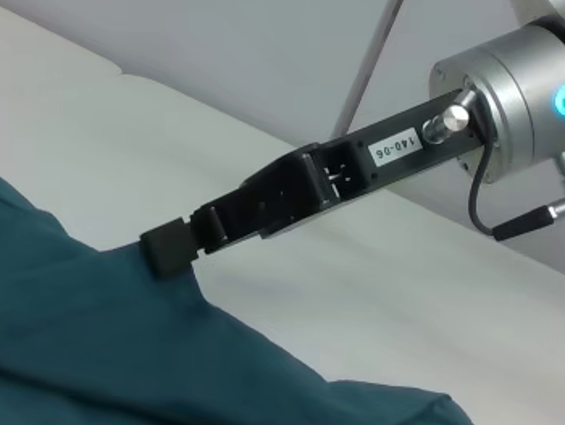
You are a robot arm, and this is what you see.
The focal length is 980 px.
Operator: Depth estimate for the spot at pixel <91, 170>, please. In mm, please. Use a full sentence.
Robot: The spot at pixel <91, 170> appears at a camera distance of 577 mm.
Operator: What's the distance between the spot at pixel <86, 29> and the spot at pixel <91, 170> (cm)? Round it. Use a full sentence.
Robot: The spot at pixel <91, 170> lies at a distance from the spot at pixel <86, 29> of about 31 cm.
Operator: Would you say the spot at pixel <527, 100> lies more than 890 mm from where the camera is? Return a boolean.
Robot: False
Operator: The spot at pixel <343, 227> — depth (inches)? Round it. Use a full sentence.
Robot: The spot at pixel <343, 227> lies at roughly 26 in from the camera.
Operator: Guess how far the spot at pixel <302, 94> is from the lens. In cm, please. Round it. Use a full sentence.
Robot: The camera sees the spot at pixel <302, 94> at a depth of 80 cm.
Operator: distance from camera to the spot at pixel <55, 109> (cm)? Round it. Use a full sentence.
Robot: Along the camera's viewing axis, the spot at pixel <55, 109> is 66 cm out.
